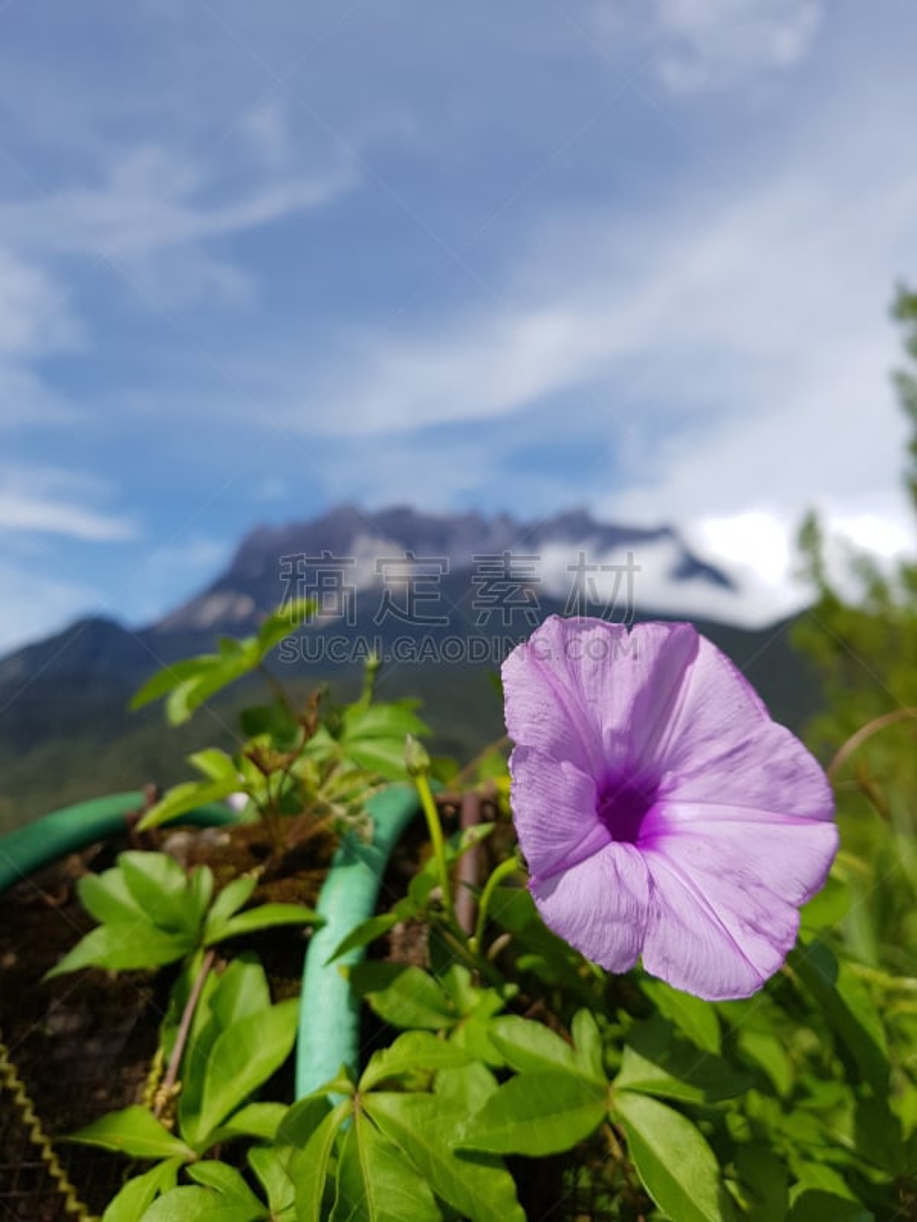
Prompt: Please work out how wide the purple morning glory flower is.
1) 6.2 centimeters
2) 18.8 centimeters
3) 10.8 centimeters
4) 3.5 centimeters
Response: 1

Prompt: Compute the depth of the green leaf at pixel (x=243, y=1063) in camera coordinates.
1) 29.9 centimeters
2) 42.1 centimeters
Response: 1

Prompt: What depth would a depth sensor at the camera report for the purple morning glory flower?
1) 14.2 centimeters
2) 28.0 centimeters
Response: 2

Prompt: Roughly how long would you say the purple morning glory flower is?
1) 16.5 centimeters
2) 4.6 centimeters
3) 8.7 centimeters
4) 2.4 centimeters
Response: 3

